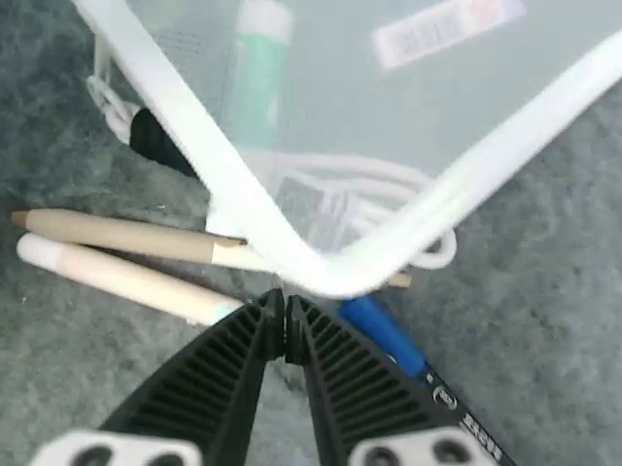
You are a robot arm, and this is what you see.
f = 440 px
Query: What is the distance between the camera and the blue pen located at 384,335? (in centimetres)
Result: 16.5
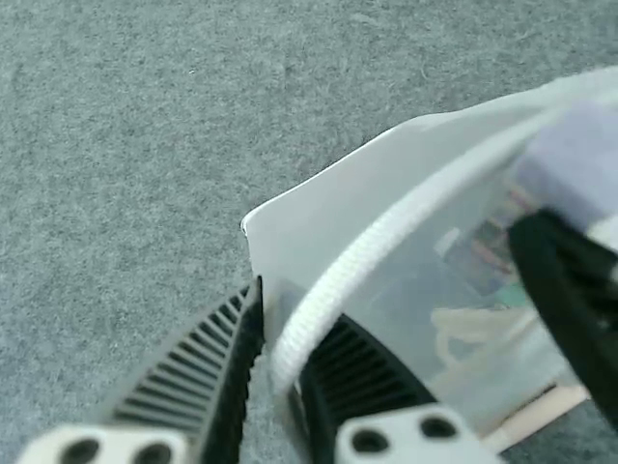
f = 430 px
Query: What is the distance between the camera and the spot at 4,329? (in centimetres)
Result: 29.1
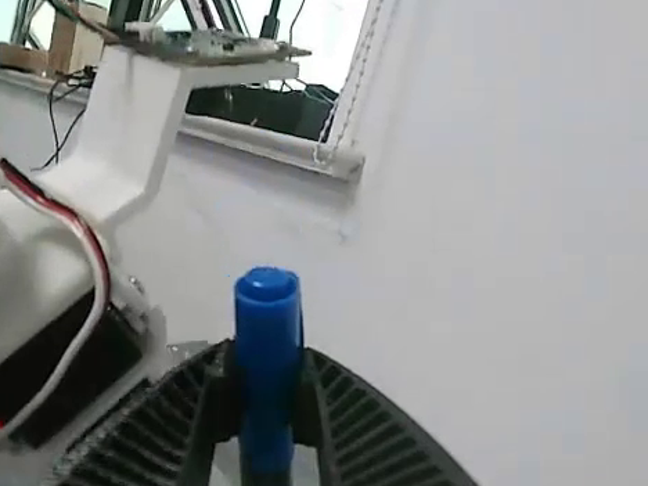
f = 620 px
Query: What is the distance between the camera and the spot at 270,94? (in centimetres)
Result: 84.8
